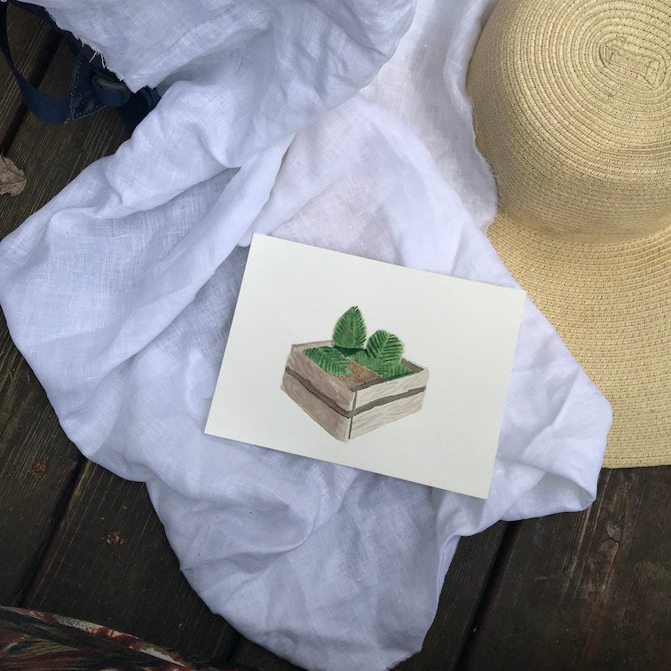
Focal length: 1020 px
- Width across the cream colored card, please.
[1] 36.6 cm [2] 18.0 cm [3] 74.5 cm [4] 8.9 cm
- 2
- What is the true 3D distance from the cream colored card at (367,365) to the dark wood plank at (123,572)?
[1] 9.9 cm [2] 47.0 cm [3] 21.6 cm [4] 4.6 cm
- 3
